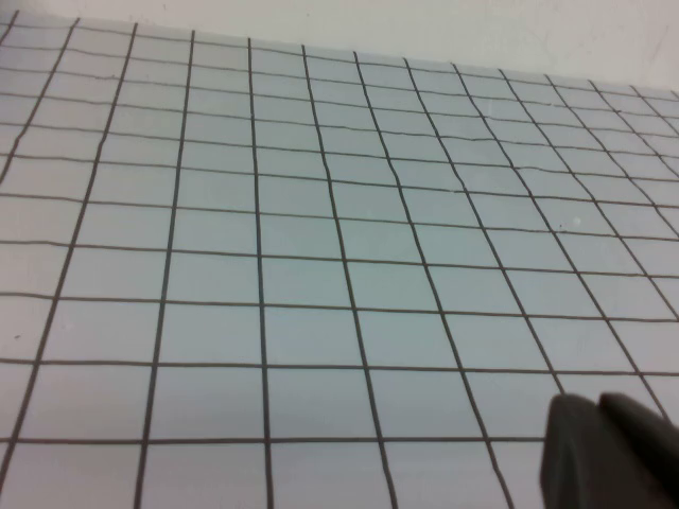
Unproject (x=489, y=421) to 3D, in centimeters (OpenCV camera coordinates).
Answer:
(6.7, 6.8, 27.3)

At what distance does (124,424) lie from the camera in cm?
24.0

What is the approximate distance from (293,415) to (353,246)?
0.381ft

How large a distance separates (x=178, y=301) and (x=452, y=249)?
0.509 ft

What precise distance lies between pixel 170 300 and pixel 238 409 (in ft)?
0.22

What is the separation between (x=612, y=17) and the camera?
0.55m

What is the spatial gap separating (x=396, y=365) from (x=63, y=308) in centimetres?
14.7

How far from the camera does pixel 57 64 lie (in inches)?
17.02

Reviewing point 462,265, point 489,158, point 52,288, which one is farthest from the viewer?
point 489,158

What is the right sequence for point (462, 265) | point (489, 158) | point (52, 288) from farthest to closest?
point (489, 158) > point (462, 265) > point (52, 288)

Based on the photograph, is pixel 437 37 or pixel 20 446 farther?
pixel 437 37

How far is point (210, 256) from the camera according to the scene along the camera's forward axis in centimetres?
31.9

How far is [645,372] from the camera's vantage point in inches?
12.35

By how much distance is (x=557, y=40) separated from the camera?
0.56 meters

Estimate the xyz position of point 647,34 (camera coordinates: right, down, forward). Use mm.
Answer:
(276, -200, 564)

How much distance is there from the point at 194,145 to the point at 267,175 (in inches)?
1.97

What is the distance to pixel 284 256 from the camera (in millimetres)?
329

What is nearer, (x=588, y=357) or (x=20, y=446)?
(x=20, y=446)

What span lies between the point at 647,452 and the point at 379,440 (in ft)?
0.56

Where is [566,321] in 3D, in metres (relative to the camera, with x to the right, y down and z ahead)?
(0.121, 0.030, 0.331)

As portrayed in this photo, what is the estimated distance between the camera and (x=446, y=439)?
0.860 ft

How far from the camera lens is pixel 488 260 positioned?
35.8cm

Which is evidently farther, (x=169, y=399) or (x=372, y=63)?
(x=372, y=63)
